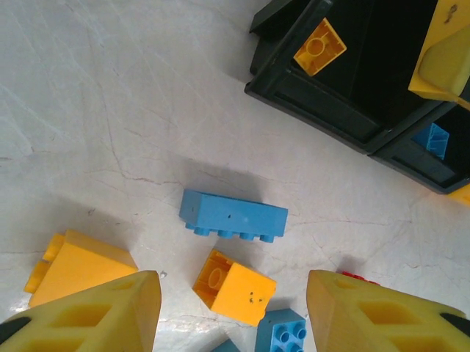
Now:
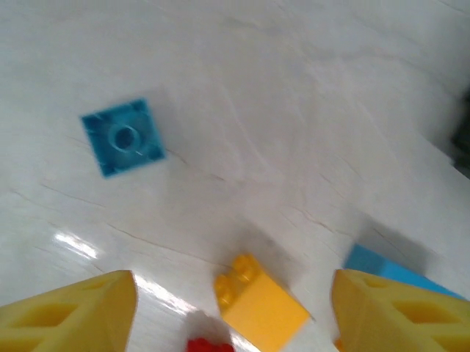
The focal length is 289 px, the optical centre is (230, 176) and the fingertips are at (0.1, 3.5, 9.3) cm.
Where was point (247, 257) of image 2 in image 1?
[62, 234]
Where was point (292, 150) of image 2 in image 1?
[85, 110]
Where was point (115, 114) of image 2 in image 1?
out of view
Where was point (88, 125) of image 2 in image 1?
out of view
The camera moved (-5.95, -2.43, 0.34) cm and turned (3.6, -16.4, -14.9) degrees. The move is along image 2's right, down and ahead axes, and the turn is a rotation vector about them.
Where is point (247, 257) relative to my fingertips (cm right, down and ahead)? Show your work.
Same point in image 1: (62, 234)
Lens distortion: small
With the camera's turn undone = (62, 234) rotated by (-3.6, 16.4, 14.9) degrees = (147, 215)
Disparity in x = 147 - 247 = -100 px
Pixels from centre = 147 - 230 = -83 px
Depth = (focal length * move right - pixels from centre * move ahead) / disparity = (289 * (-5.95) - (-83) * 0.34) / (-100) = (-1719.55 - (-28.22)) / (-100) = -1691.33 / (-100) = 16.9 cm
Right of the camera = (x - centre x) * depth / focal length = (247 - 230) * 16.9 / 289 = 1.0 cm
Down from the camera = (y - centre y) * depth / focal length = (257 - 176) * 16.9 / 289 = 4.7 cm
From the fingertips = (right, down, depth) - fingertips = (1.0, 4.7, 16.9) - (0.1, 3.5, 9.3) = (0.9, 1.2, 7.6) cm
Between the fingers? no
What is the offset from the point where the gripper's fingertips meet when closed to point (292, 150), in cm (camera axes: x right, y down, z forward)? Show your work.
Same point in image 1: (85, 110)
Lens distortion: small
With the camera's turn undone = (85, 110) rotated by (-3.6, 16.4, 14.9) degrees = (195, 112)
Disparity in x = 195 - 292 = -97 px
Pixels from centre = 195 - 230 = -35 px
Depth = (focal length * move right - pixels from centre * move ahead) / disparity = (289 * (-5.95) - (-35) * 0.34) / (-97) = (-1719.55 - (-11.9)) / (-97) = -1707.65 / (-97) = 17.6 cm
Right of the camera = (x - centre x) * depth / focal length = (292 - 230) * 17.6 / 289 = 3.8 cm
Down from the camera = (y - centre y) * depth / focal length = (150 - 176) * 17.6 / 289 = -1.6 cm
From the fingertips = (right, down, depth) - fingertips = (3.8, -1.6, 17.6) - (0.1, 3.5, 9.3) = (3.7, -5.1, 8.3) cm
Between the fingers? no
